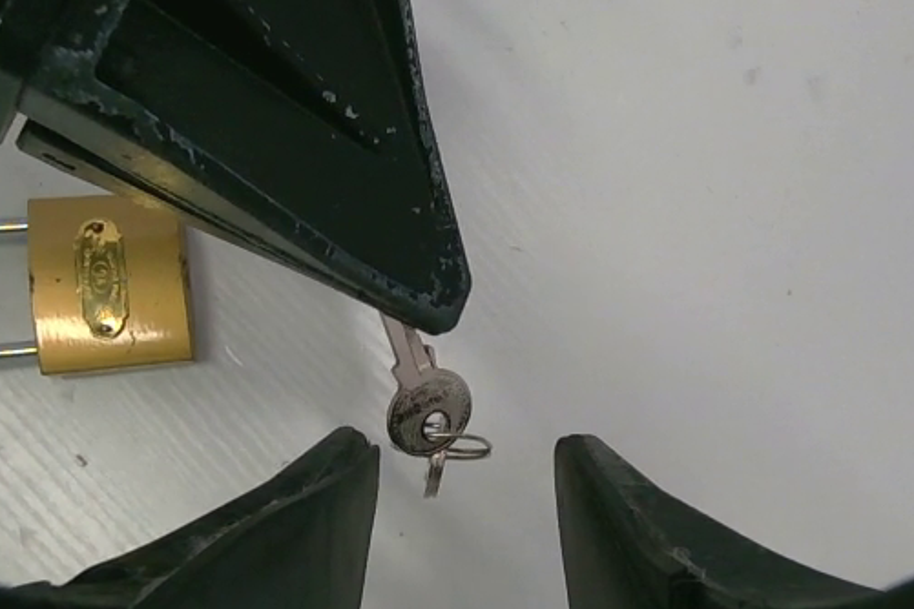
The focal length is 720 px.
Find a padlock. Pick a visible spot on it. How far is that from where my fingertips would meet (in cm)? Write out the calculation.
Where the fingertips would meet: pixel (463, 445), depth ≈ 14.9 cm
Padlock: pixel (108, 261), depth ≈ 22.3 cm
Forward = object depth - fingertip depth = 22.3 - 14.9 = 7.4 cm
Right of the fingertips ≈ -11.2 cm
Down from the fingertips ≈ -4.8 cm
Straight-line distance = sqrt(forward^2 + right^2 + down^2) = sqrt(7.4^2 + (-11.2)^2 + (-4.8)^2) = 14.3 cm
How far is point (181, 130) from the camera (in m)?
0.101
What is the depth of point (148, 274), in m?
0.225
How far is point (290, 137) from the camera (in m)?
0.113
